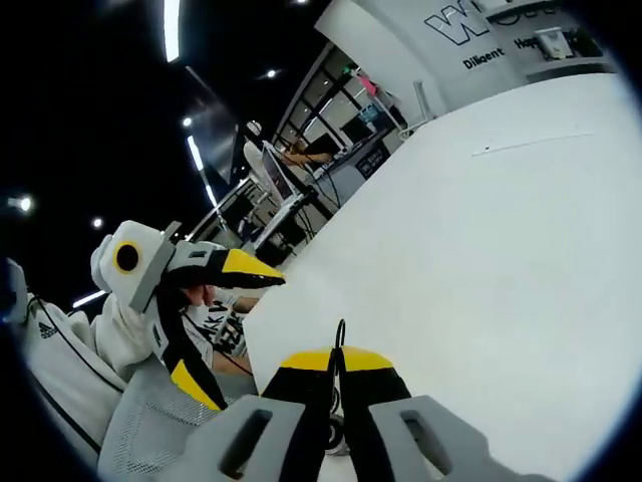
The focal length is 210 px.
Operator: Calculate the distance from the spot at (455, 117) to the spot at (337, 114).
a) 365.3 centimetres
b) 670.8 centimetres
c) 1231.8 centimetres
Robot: a)
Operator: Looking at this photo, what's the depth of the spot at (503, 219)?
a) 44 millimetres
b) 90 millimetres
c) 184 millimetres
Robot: c)
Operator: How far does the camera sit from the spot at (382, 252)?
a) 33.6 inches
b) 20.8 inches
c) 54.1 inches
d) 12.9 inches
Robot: d)
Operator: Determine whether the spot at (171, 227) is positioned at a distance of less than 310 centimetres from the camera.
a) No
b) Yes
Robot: a)
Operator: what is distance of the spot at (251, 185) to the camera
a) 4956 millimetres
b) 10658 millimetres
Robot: a)
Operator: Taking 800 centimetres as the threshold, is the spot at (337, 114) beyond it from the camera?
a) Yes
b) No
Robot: b)
